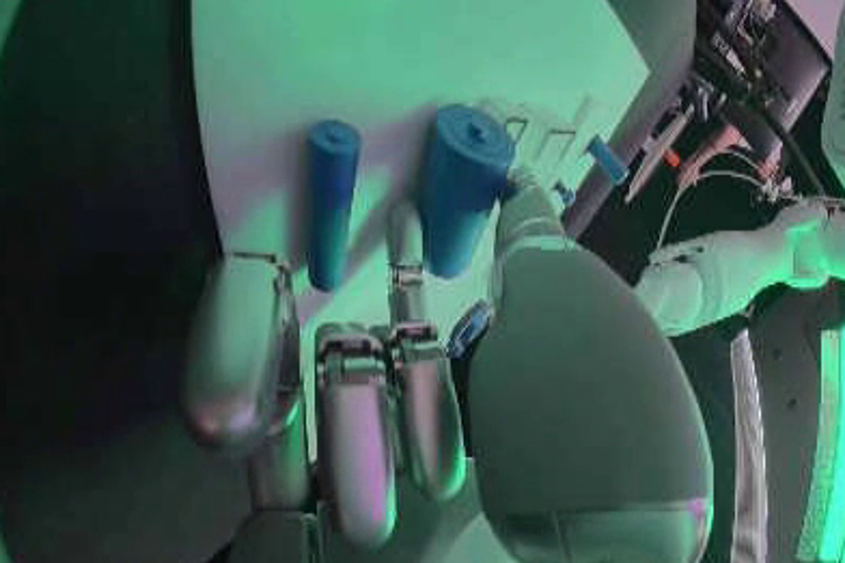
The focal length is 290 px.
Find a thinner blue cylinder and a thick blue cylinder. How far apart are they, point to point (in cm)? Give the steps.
Thinner blue cylinder: at (333, 199), depth ≈ 7.7 cm
Thick blue cylinder: at (466, 186), depth ≈ 11.2 cm
Offset in the image plane ≈ 4.1 cm
Depth offset = 11.2 - 7.7 = 3.5 cm
Distance = √(offset in the image plane² + depth offset²) = √(4.1² + 3.5²) = 5.4 cm
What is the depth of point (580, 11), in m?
0.118
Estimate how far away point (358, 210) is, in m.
0.111
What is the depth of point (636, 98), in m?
0.301
